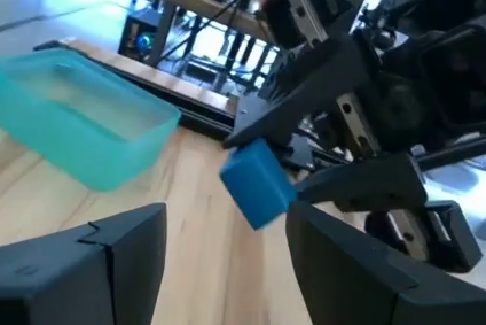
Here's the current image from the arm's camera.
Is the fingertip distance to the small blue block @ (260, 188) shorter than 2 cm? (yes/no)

No.

